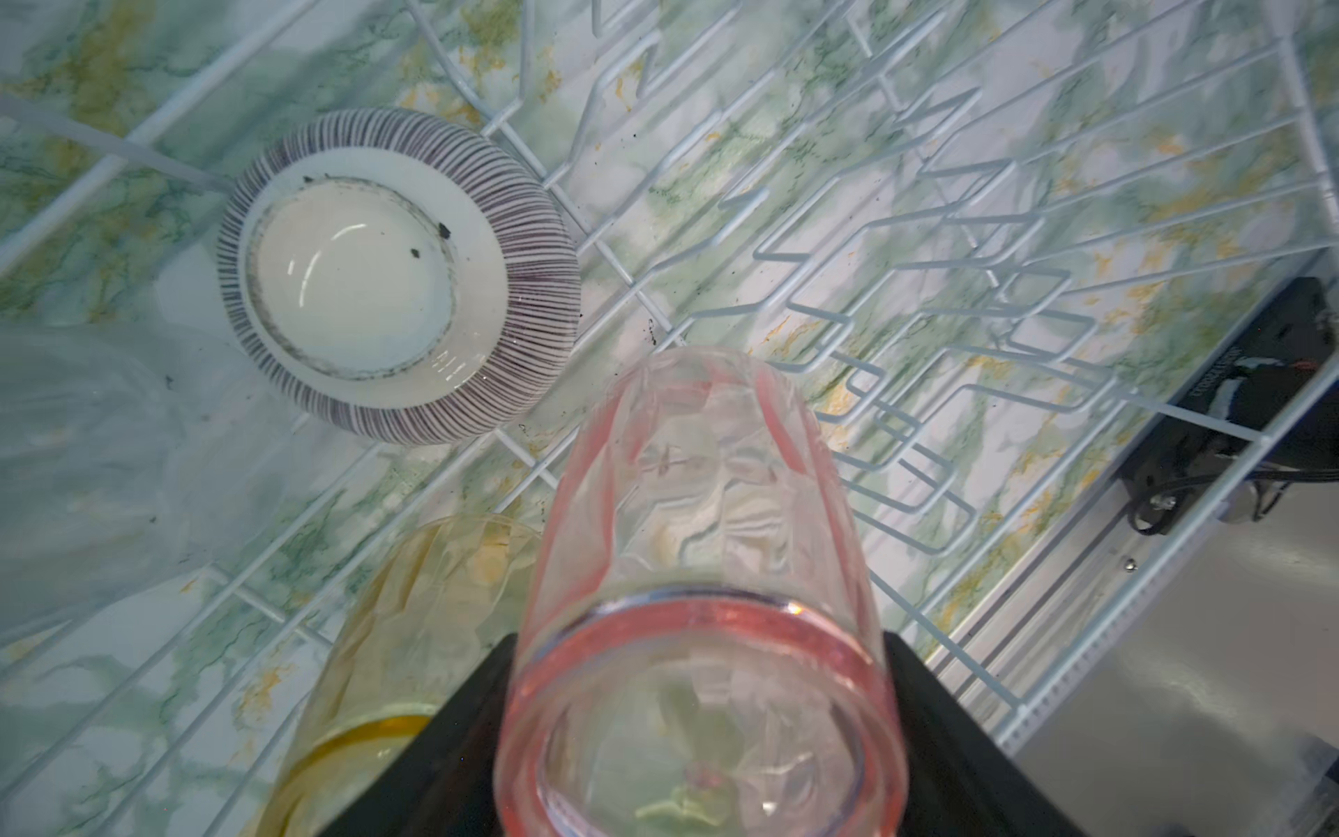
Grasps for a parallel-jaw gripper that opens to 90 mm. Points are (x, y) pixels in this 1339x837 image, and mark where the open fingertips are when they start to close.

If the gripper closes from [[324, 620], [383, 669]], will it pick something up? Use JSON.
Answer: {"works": false, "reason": "misses"}

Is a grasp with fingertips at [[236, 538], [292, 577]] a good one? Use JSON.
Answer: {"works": true}

